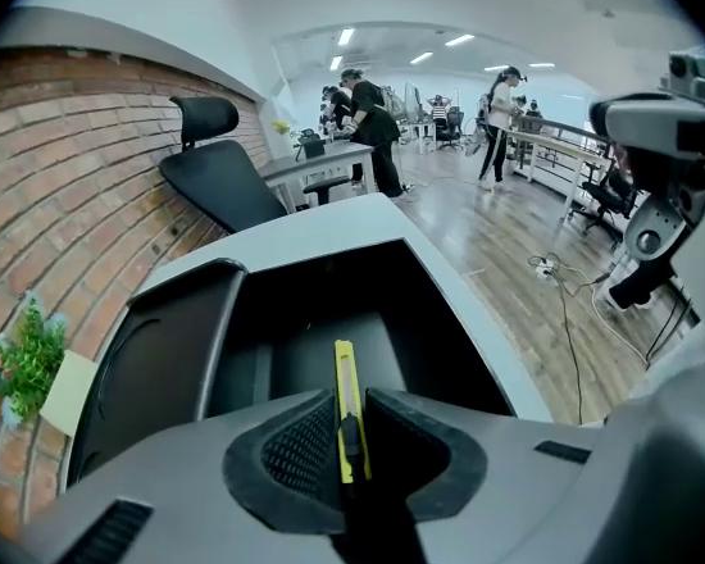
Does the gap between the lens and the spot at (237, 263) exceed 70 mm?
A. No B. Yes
B

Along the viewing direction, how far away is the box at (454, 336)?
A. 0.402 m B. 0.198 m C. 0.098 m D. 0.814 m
C

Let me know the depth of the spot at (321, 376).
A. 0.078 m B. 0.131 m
B

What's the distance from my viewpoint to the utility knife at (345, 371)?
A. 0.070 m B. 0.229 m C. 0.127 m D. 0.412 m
C

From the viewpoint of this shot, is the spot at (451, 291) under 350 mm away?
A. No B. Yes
B

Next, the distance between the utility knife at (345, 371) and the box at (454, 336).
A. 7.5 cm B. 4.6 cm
A

